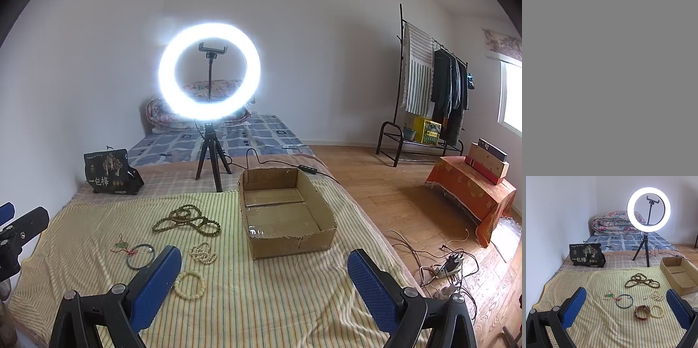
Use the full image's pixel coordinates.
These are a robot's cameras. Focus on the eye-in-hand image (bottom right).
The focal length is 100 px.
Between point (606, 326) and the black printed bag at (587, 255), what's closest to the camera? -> point (606, 326)
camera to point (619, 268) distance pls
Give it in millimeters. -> 569
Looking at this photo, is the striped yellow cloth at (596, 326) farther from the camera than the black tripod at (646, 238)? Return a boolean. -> false
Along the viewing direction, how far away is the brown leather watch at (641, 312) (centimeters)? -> 30.8
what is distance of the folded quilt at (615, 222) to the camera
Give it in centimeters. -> 124.4
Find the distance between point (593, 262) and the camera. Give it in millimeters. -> 585
